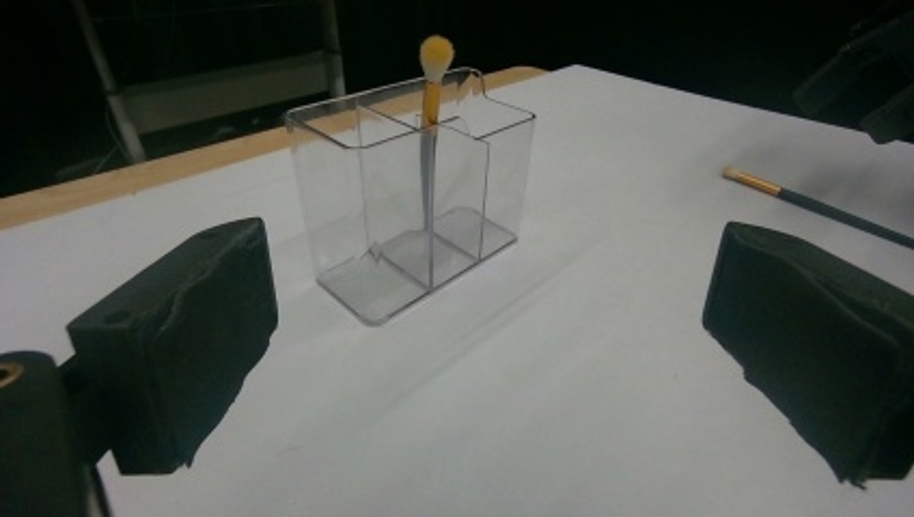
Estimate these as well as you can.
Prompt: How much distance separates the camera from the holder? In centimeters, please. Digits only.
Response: 22.0

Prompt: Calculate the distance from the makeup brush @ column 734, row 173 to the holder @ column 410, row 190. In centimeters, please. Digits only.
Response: 32.2

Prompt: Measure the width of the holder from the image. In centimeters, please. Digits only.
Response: 13.2

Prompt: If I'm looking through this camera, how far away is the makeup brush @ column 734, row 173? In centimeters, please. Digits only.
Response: 40.3

